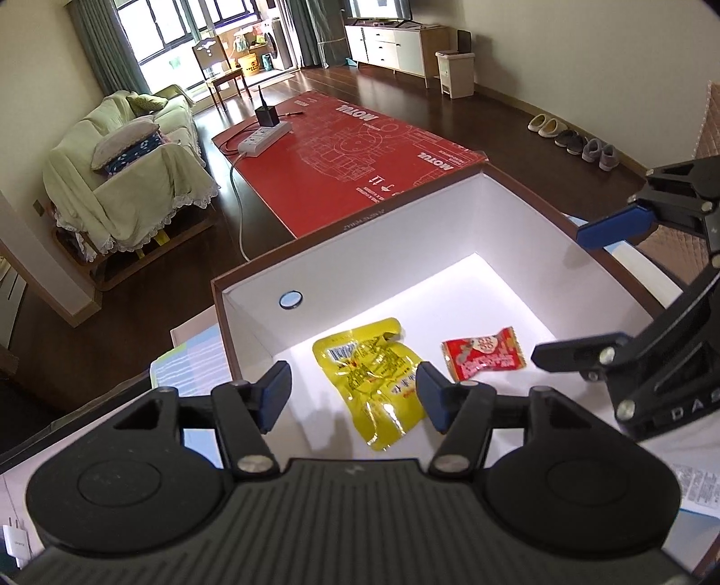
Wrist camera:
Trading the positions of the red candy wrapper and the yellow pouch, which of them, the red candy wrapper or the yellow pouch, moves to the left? the red candy wrapper
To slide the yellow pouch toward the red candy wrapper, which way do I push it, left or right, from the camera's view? right
